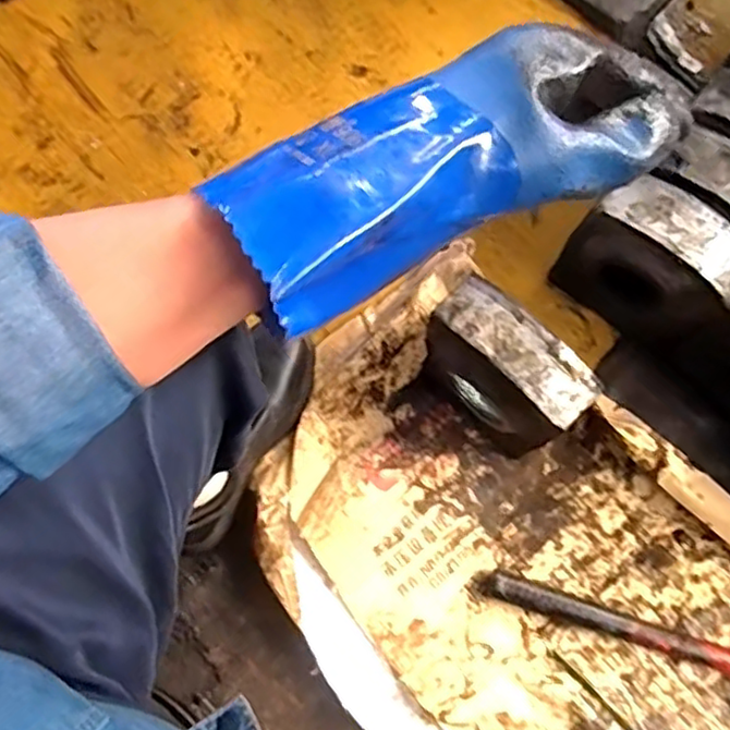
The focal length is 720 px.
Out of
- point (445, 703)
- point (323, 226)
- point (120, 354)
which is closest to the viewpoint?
point (323, 226)

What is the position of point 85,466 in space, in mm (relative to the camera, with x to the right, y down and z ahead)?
(-140, 51, 357)

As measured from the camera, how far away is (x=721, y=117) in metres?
0.673

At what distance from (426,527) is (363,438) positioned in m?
0.114

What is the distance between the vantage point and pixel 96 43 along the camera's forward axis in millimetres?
882

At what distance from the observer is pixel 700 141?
0.658m

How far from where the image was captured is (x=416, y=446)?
2.488 feet

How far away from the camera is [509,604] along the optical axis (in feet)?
2.414

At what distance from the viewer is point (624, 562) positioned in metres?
0.747

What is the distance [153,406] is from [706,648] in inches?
24.58

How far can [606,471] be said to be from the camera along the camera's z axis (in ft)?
2.506

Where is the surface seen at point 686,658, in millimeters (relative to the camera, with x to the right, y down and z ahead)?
(319, 291, 720)

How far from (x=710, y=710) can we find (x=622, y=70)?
2.154ft

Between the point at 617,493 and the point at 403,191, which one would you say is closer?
the point at 403,191

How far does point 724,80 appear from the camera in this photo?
0.684 meters

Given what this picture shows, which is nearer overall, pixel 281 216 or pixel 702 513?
pixel 281 216

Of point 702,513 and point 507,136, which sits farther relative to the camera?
point 702,513

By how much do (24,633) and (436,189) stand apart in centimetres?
30.7

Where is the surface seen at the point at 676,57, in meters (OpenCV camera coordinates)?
(0.368, -0.365, 0.854)

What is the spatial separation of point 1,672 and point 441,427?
1.750ft

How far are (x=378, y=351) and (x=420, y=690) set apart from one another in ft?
1.132

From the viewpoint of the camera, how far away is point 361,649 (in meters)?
0.716

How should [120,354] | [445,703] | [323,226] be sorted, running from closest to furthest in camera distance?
[323,226] → [120,354] → [445,703]
